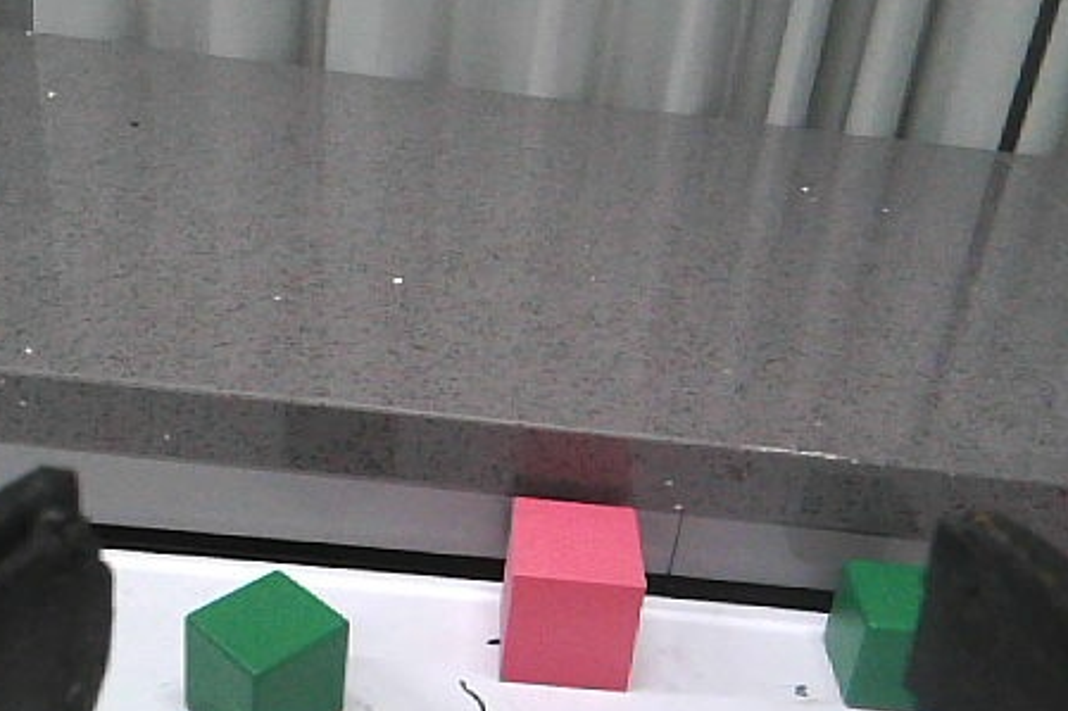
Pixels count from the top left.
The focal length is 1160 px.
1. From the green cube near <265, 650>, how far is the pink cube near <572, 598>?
13.1 cm
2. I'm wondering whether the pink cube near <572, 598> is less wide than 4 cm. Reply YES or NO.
NO
